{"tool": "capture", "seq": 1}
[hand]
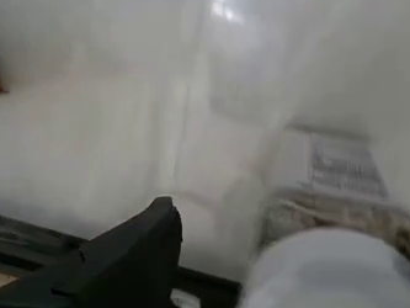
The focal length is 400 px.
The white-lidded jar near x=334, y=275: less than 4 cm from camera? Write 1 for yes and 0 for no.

0

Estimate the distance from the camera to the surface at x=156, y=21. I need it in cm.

17 cm.

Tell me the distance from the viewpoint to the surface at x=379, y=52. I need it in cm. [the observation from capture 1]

16 cm.

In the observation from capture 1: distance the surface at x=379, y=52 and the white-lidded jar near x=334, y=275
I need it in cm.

12 cm.

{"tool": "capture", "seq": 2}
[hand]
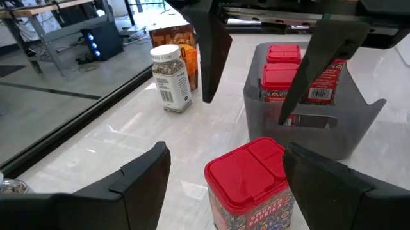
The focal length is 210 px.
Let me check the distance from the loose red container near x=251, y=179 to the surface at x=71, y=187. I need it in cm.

24 cm.

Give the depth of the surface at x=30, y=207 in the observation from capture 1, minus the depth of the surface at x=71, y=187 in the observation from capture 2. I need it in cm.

-4 cm.

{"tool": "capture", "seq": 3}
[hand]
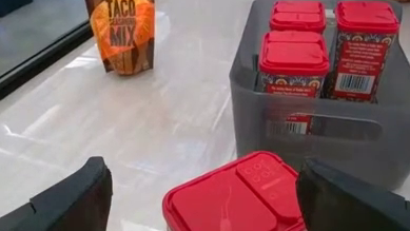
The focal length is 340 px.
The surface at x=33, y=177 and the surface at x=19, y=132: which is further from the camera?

The surface at x=19, y=132.

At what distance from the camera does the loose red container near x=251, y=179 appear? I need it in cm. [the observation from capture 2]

14 cm.

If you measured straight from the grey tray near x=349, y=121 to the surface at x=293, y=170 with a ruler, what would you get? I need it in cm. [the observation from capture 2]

16 cm.

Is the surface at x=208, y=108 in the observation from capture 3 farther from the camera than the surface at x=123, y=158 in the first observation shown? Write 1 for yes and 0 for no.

1

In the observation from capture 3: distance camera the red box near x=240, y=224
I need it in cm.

14 cm.

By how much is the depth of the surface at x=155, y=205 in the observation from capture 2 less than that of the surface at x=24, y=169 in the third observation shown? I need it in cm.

20 cm.

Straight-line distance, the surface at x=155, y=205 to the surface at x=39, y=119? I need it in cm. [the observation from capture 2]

276 cm.

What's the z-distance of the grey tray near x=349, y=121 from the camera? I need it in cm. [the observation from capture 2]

21 cm.

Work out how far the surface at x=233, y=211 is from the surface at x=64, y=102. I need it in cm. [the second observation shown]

289 cm.

